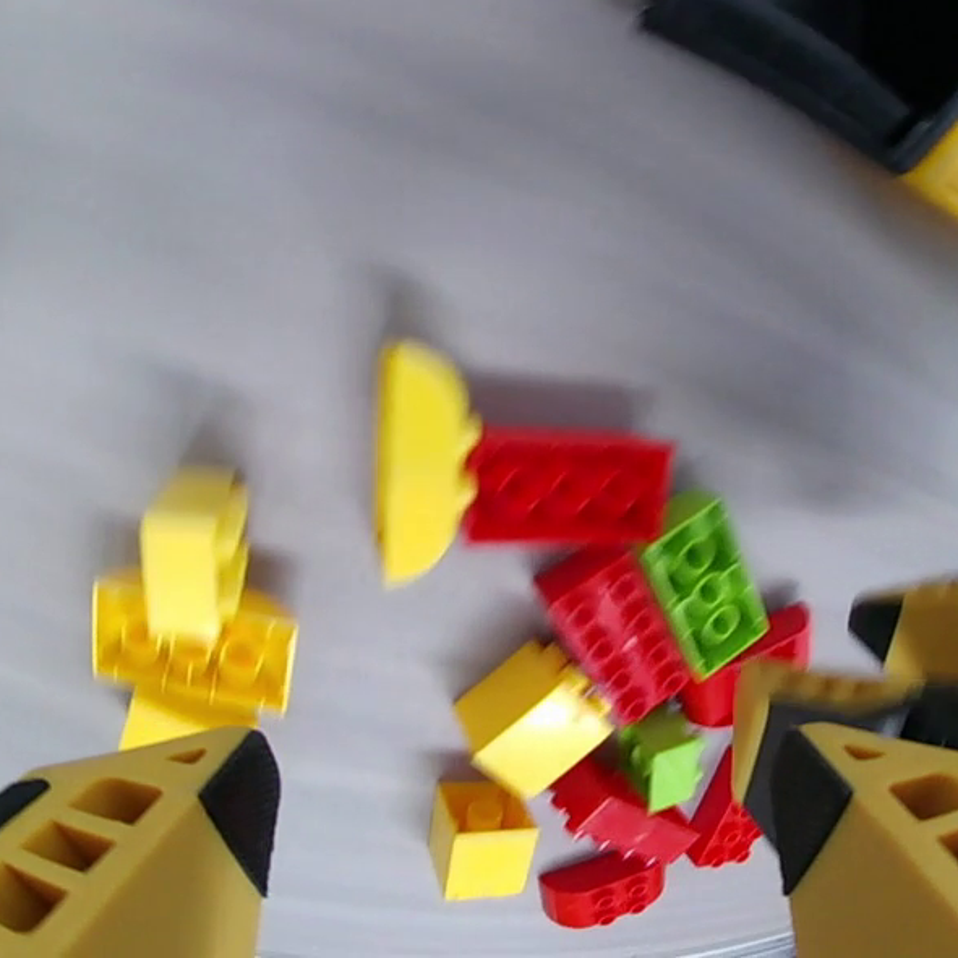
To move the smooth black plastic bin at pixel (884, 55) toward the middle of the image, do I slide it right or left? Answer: Left.
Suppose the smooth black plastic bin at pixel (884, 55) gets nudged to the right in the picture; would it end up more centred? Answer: No.
